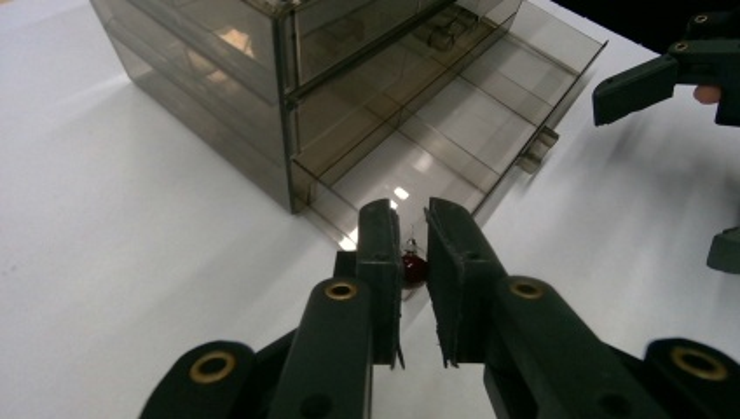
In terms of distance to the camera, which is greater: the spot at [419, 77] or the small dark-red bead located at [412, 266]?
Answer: spot at [419, 77]
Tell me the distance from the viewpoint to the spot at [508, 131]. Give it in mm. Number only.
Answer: 235
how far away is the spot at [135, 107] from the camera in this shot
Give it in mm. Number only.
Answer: 207
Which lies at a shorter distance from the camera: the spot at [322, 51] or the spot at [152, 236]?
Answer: spot at [322, 51]
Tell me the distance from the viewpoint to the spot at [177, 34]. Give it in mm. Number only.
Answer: 141
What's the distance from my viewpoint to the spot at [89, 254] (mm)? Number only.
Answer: 162
